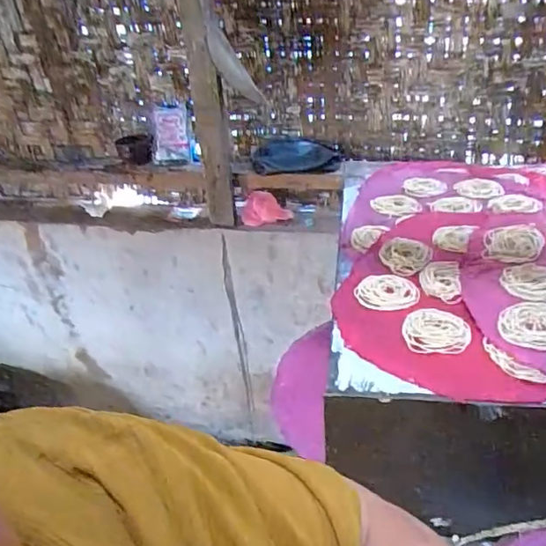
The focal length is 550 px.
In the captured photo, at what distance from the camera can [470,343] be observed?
1.961ft

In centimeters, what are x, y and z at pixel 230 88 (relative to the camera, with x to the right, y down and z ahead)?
(-9.8, -42.4, 125.7)

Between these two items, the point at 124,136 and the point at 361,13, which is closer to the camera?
the point at 361,13

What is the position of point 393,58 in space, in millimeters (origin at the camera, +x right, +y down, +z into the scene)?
(264, -471, 1201)

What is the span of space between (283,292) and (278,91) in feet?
1.617

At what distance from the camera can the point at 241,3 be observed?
1.169 meters

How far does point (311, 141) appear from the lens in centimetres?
130.1

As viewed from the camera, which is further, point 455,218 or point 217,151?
point 217,151

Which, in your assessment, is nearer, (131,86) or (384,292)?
(384,292)

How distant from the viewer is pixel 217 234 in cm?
131.3

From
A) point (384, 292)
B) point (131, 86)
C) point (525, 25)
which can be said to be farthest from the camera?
point (131, 86)

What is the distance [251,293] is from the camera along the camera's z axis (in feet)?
4.705

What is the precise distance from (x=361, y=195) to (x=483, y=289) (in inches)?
12.79

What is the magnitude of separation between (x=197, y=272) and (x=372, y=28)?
27.40 inches

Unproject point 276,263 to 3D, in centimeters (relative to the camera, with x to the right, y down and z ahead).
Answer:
(1.0, -2.3, 135.3)

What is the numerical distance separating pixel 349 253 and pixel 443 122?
627mm

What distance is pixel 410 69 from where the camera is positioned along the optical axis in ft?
3.970

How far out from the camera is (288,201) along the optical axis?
1.399 metres

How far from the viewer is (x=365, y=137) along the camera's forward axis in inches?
50.78

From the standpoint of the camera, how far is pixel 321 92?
49.79 inches

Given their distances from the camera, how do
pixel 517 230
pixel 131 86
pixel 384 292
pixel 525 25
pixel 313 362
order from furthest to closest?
1. pixel 131 86
2. pixel 525 25
3. pixel 313 362
4. pixel 517 230
5. pixel 384 292

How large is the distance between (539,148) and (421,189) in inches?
17.99

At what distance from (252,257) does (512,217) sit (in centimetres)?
68.2
